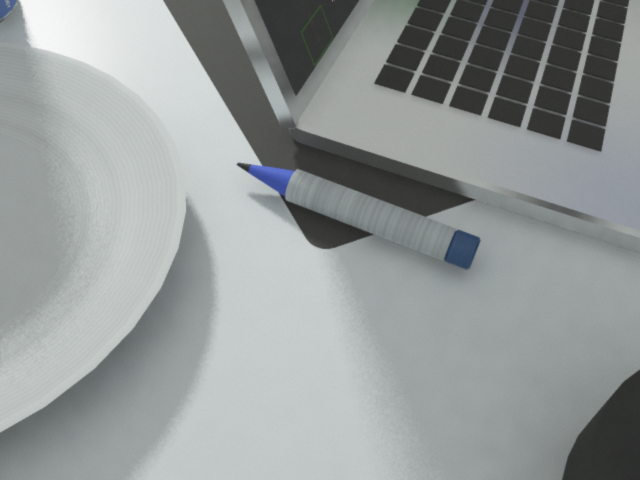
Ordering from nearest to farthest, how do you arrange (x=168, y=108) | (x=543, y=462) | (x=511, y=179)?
(x=543, y=462)
(x=511, y=179)
(x=168, y=108)

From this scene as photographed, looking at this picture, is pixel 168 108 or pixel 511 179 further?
pixel 168 108

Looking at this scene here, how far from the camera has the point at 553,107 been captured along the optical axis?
34.1 centimetres

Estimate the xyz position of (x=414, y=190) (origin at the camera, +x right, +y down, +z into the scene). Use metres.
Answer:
(0.043, -0.022, 0.317)

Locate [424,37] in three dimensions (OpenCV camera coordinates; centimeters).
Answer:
(5.5, -10.7, 37.0)

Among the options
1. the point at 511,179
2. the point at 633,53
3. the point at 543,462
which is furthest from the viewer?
the point at 633,53

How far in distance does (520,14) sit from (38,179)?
269 millimetres

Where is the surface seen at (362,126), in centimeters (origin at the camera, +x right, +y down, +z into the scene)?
(2.0, -5.2, 32.4)

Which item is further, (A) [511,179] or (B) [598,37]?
(B) [598,37]

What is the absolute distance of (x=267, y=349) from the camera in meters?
0.260

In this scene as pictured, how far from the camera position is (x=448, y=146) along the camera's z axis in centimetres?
31.9

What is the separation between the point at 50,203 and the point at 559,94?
0.800 feet

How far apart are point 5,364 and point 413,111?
206 millimetres

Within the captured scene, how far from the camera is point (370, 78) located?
347mm

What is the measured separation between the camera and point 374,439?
0.789 ft

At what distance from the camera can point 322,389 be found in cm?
25.1

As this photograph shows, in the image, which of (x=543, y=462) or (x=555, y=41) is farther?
(x=555, y=41)

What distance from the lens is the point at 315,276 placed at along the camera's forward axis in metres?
0.283

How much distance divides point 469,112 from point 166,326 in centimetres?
17.5

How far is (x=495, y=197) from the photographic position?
30.8 cm

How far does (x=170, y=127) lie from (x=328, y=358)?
5.57 inches

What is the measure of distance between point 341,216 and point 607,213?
0.114 metres

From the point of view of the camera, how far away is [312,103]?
331mm
